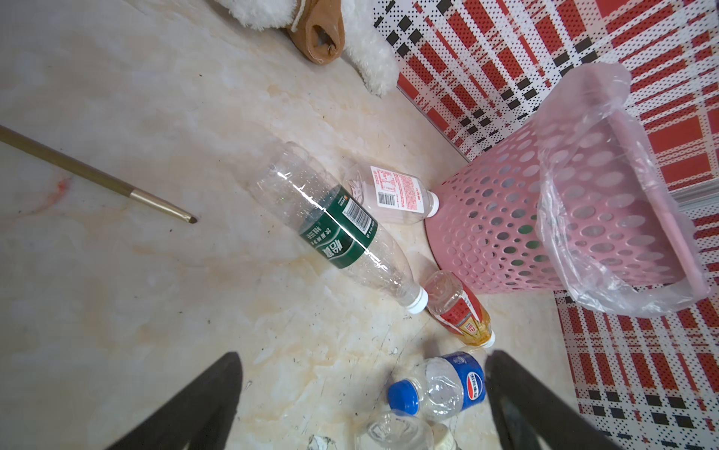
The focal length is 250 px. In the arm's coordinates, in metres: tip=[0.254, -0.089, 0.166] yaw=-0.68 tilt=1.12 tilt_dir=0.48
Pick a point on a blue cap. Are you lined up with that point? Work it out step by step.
Blue cap: pixel (403, 397)
Going straight down, the gripper lands at: (240, 368)
Gap right in the image ≈ 0.155 m
Gap up in the image ≈ -0.025 m
Image right, in the arm's axes = (cos(yaw), sin(yaw)) = (cos(-0.68), sin(-0.68)) = (0.778, -0.629)
Image up, in the arm's axes = (-sin(yaw), cos(yaw)) = (0.629, 0.778)
Move = gap right · image right + gap up · image up = 0.155 · (0.778, -0.629) + (-0.025) · (0.629, 0.778) = (0.105, -0.117) m
New position = tip + move = (0.254, -0.089) + (0.105, -0.117) = (0.359, -0.206) m
Distance to move = √(0.105² + (-0.117)²) = 0.157 m
Lined up (within 0.02 m)? 0.157 ≥ 0.02, so no
